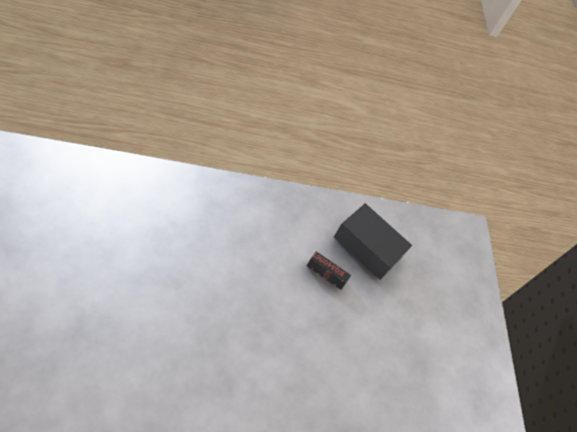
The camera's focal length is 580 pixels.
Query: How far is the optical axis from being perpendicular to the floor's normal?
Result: approx. 55 degrees
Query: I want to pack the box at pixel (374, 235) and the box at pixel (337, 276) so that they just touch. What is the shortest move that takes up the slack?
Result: approx. 42 millimetres
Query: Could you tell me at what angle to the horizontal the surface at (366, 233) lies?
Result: approx. 0 degrees
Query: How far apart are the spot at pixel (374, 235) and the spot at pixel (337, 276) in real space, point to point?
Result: approx. 88 millimetres
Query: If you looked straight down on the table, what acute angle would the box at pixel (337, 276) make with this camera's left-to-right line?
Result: approx. 33 degrees
